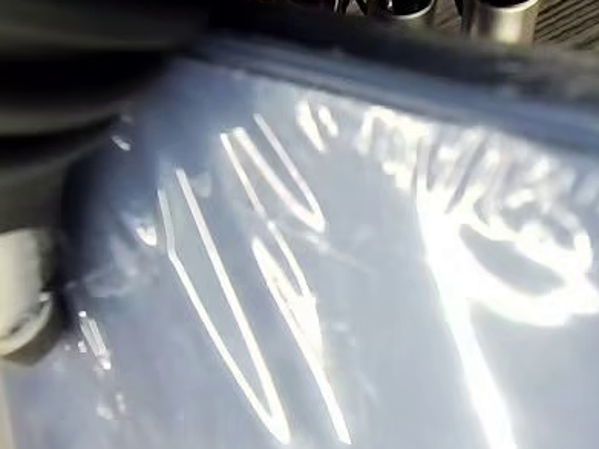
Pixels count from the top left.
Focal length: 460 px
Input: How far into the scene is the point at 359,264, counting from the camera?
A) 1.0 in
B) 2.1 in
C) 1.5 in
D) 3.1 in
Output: D
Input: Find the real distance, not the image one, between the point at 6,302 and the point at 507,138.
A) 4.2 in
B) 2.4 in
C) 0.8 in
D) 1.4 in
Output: A
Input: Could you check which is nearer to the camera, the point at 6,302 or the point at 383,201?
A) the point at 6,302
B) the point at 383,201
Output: B
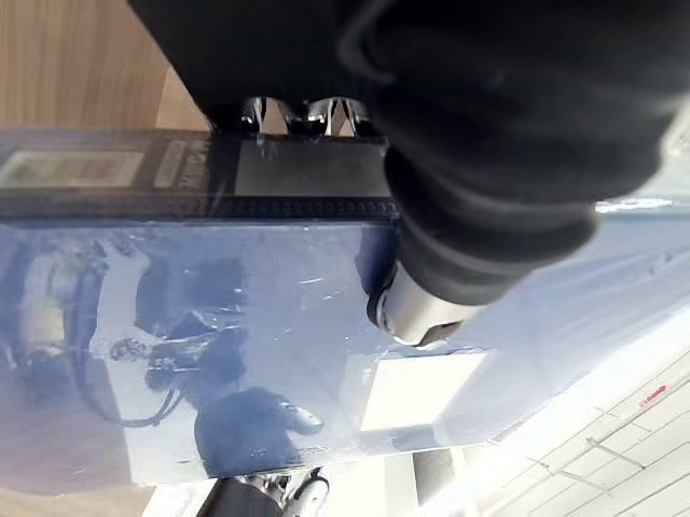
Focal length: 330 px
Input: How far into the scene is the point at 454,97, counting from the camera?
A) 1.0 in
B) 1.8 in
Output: B
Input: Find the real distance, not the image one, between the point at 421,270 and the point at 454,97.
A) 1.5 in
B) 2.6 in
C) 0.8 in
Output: A
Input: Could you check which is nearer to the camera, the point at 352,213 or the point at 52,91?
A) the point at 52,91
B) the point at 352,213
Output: B
